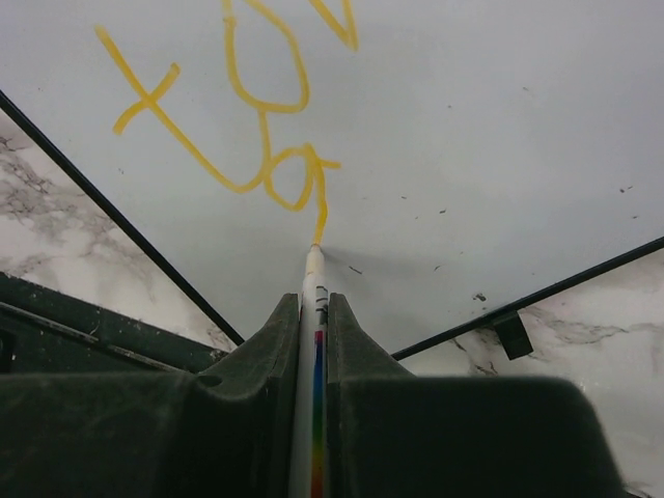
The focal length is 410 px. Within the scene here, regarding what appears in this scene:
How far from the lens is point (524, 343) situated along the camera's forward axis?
20.4 centimetres

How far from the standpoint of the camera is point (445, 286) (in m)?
0.195

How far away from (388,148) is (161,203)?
0.311 feet

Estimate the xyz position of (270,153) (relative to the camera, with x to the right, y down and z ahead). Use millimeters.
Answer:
(-25, -38, 158)

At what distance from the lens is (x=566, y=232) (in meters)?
0.182

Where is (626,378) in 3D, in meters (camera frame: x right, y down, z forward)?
(0.153, 0.067, 0.211)

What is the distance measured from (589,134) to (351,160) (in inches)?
3.73

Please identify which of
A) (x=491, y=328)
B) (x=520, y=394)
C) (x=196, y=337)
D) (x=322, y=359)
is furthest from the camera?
(x=196, y=337)

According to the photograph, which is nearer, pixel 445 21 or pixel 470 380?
pixel 470 380

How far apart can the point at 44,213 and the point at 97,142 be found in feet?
0.672

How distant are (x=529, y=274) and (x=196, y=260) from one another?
0.510ft

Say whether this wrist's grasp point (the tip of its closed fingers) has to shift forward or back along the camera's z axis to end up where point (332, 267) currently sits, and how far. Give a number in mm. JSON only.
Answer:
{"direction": "forward", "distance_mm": 38}

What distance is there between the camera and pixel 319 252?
0.588 ft

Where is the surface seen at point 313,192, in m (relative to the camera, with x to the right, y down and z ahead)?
(-0.009, -0.024, 0.167)

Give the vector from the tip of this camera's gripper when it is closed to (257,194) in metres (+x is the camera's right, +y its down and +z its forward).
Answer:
(-0.025, -0.043, 0.018)

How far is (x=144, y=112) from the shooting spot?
0.148m

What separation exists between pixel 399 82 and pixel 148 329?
238mm

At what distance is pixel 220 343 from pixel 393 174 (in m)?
0.172

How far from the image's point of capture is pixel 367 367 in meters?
0.084

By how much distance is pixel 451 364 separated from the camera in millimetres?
231

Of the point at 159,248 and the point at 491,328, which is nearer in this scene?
the point at 159,248

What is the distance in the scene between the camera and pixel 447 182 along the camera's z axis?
0.548 feet

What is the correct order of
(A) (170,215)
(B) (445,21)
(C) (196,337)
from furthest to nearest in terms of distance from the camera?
1. (C) (196,337)
2. (A) (170,215)
3. (B) (445,21)

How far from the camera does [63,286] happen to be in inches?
11.95

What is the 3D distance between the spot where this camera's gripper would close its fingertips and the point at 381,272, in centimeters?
5.0

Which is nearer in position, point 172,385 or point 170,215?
point 172,385

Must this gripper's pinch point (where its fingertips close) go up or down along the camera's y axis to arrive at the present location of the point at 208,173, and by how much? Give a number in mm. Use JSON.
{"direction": "up", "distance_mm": 50}
